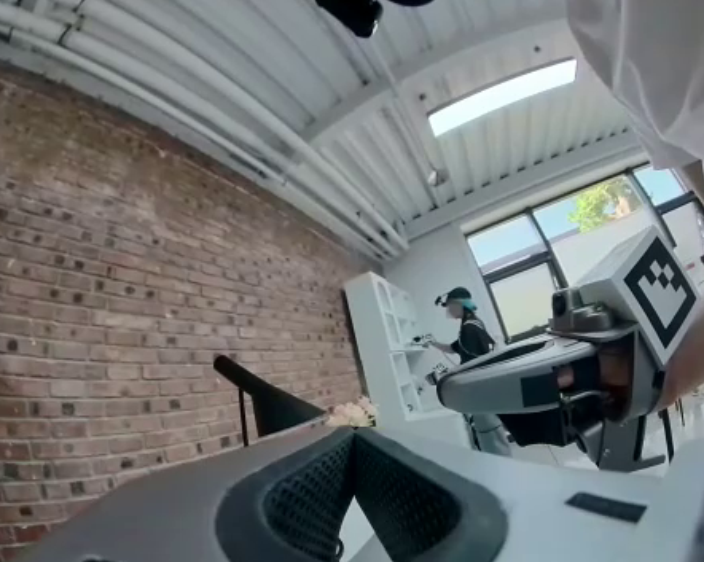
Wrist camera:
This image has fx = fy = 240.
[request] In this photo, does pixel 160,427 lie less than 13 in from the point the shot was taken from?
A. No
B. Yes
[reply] A.
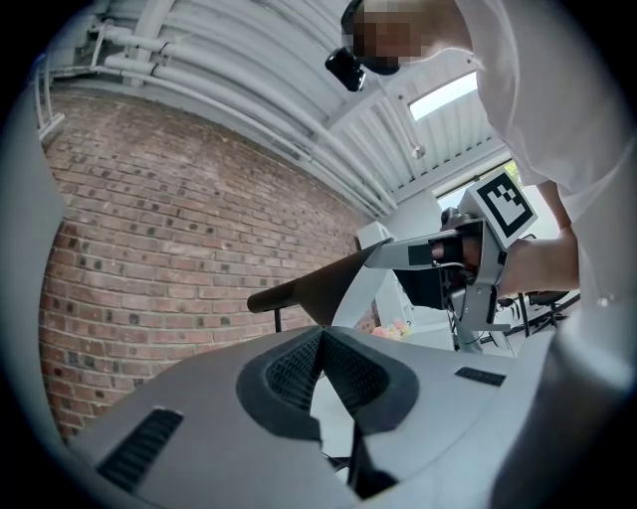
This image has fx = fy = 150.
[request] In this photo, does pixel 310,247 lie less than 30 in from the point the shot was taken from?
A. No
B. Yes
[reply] A.
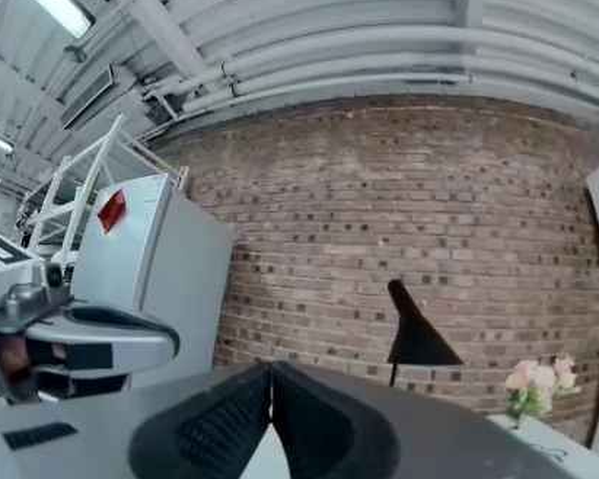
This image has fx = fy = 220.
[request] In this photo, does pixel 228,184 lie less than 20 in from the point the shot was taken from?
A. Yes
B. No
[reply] B.
